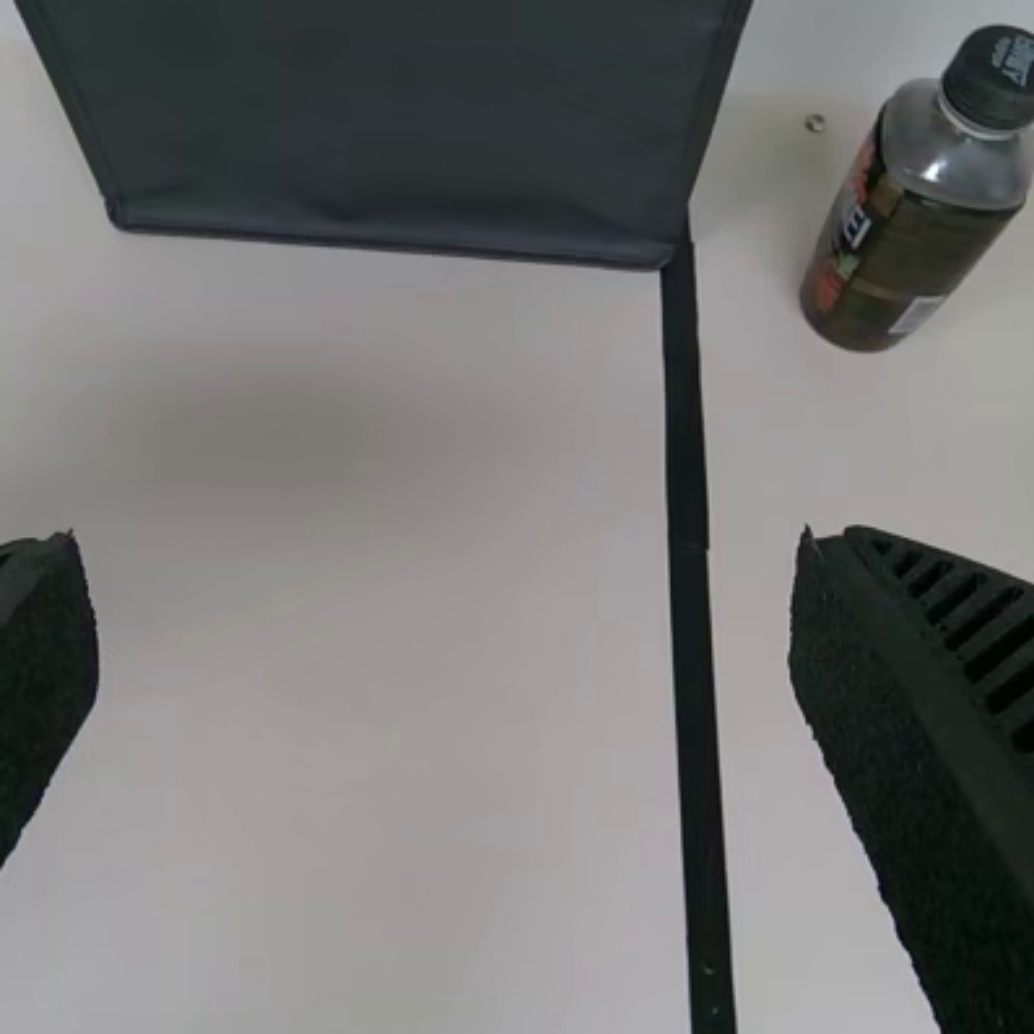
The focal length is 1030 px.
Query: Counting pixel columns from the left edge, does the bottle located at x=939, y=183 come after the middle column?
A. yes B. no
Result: A
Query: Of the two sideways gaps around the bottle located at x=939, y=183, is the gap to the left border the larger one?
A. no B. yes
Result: B
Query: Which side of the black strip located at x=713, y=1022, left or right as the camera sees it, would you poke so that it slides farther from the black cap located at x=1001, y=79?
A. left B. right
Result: B
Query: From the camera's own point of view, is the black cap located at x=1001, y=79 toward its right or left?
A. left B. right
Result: B
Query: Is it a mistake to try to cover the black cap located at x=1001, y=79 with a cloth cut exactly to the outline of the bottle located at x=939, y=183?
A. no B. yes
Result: A
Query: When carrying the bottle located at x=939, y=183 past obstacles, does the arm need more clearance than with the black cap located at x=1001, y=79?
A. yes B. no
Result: A
